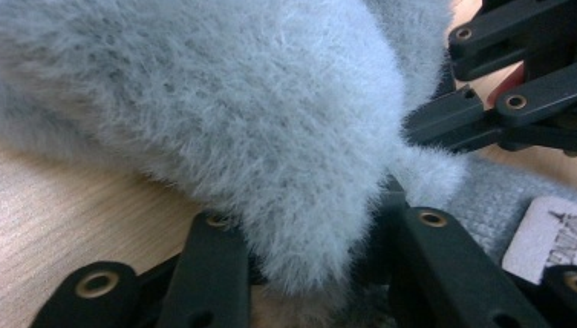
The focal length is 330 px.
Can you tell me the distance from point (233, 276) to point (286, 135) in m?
0.03

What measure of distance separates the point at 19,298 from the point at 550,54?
0.634 feet

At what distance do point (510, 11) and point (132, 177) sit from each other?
0.14 m

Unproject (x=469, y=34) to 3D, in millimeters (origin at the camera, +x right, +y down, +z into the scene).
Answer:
(68, -49, 127)

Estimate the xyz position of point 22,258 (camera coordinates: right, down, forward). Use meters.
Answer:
(-0.073, 0.026, 0.088)

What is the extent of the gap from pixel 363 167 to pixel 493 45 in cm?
9.5

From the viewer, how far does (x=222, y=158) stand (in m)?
0.07

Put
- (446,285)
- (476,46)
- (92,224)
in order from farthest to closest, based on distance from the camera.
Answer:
(476,46) → (92,224) → (446,285)

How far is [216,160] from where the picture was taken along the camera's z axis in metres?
0.07

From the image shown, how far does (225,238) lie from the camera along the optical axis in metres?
0.07

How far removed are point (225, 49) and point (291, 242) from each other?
0.146 feet

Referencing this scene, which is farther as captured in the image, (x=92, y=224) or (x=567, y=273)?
(x=92, y=224)

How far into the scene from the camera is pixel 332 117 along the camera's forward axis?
7.4 cm

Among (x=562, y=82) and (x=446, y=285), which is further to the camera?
(x=562, y=82)

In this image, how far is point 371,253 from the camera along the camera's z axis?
80 millimetres

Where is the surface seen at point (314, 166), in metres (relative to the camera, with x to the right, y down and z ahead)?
(0.006, 0.000, 0.074)

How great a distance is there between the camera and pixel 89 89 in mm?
68

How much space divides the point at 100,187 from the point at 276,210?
64mm

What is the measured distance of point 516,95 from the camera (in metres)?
0.11

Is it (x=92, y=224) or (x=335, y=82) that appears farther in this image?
(x=92, y=224)

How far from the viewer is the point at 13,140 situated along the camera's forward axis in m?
0.09

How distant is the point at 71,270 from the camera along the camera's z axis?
92mm

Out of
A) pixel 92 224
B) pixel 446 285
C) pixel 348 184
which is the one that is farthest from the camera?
pixel 92 224
